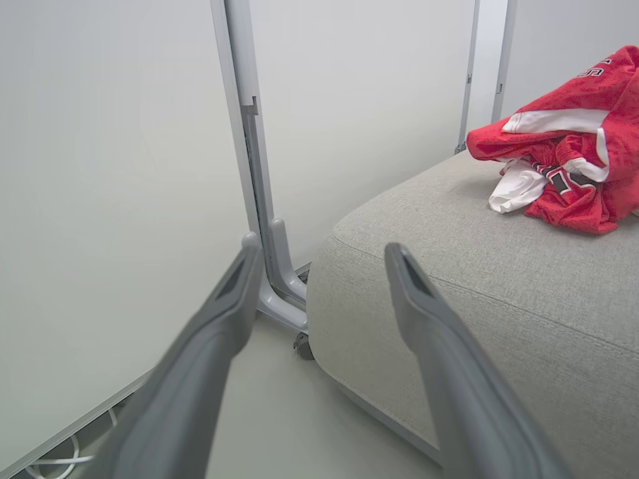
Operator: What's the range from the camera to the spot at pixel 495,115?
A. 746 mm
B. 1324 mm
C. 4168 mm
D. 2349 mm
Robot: B. 1324 mm
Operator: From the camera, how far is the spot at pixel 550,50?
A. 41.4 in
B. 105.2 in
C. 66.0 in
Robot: A. 41.4 in
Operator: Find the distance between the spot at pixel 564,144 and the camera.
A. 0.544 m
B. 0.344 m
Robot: B. 0.344 m
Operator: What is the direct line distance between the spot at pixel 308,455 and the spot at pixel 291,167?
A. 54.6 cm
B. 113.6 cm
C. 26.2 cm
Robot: A. 54.6 cm
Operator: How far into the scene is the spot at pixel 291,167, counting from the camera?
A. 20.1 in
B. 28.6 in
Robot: B. 28.6 in
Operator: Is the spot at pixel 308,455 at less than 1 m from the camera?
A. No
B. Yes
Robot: B. Yes
